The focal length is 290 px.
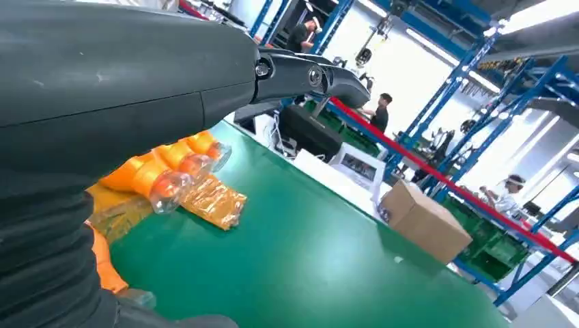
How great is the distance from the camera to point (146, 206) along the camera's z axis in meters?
0.401

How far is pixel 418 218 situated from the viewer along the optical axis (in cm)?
86.3

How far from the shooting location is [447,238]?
2.831 ft
